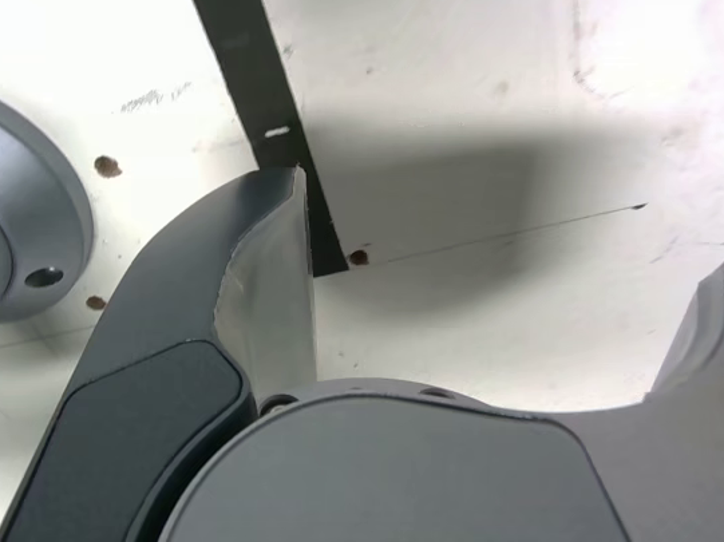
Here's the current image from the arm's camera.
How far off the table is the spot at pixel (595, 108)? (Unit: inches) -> 0.0 inches
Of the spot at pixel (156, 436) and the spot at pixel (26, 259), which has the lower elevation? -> the spot at pixel (26, 259)
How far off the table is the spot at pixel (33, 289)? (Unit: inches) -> 0.8 inches
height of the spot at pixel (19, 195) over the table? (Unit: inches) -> 0.6 inches
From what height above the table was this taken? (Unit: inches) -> 6.6 inches
